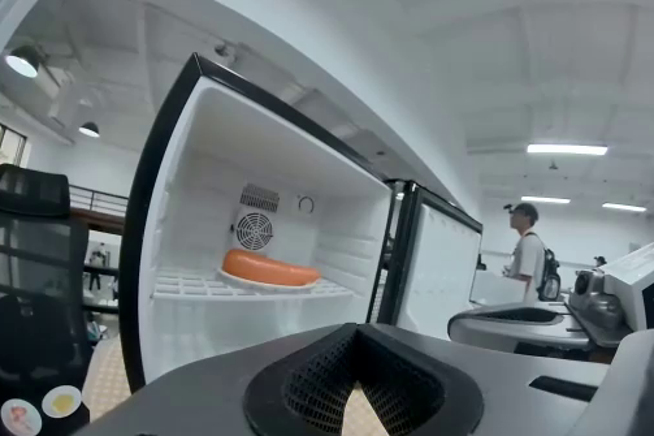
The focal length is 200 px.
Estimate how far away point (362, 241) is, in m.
0.43
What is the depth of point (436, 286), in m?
0.47
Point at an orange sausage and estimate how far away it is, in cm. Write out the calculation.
Position in the image: (271, 268)
Edge pixels: (224, 259), (311, 284)
Apparent size = sqrt((311 - 224)^2 + (284 - 259)^2) = 91 px
Actual size ≈ 15.2 cm
Distance = focal length * actual size / apparent size = 200 * 15.2 / 91 = 33.4 cm
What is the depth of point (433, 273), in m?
0.46
